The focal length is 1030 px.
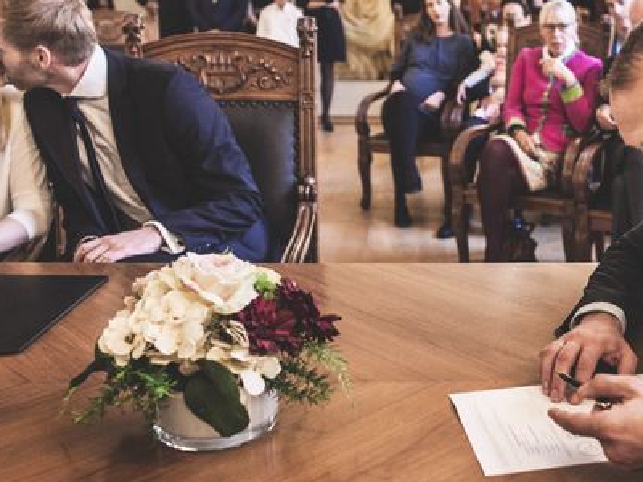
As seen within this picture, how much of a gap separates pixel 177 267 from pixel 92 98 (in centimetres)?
144

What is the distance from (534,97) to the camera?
14.3 feet

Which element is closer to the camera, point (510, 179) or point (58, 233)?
point (58, 233)

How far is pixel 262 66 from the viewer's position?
273 centimetres

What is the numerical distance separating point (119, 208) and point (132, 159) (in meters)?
0.14

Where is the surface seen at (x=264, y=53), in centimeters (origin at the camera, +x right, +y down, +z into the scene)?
(-15, -50, 273)

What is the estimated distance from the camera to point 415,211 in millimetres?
5994

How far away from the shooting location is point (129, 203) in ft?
8.43

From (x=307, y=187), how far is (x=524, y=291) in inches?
38.8

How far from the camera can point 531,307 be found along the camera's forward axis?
1660mm

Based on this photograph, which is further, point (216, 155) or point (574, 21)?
point (574, 21)

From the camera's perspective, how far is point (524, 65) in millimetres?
4428

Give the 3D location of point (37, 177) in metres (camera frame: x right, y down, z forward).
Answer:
(-0.69, -0.16, 2.49)

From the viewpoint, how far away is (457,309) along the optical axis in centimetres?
166

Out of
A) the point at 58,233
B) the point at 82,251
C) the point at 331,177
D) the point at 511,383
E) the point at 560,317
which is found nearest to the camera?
the point at 511,383

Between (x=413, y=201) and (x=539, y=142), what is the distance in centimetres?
205

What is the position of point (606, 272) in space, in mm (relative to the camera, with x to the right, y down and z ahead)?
(442, 48, 1609)

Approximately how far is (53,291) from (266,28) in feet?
27.4

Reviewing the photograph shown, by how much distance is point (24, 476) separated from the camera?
112 centimetres

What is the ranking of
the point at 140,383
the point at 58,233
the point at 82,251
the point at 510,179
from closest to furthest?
the point at 140,383
the point at 82,251
the point at 58,233
the point at 510,179

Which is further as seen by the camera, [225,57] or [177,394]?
[225,57]

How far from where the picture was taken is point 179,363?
1128mm

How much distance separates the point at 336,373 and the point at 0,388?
1.49 ft
